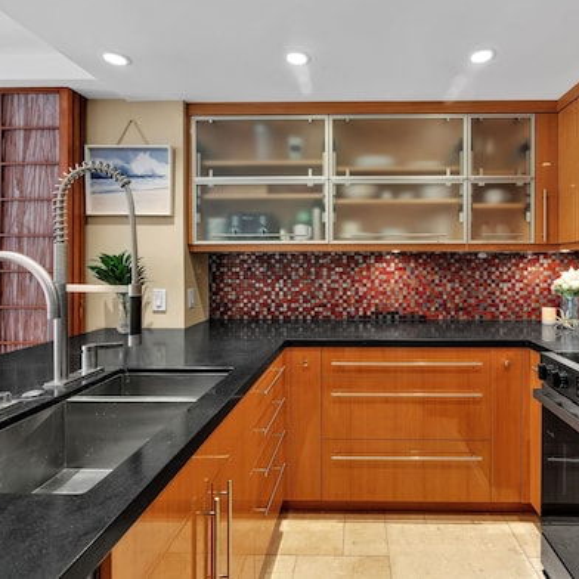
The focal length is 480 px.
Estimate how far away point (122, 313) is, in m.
2.576
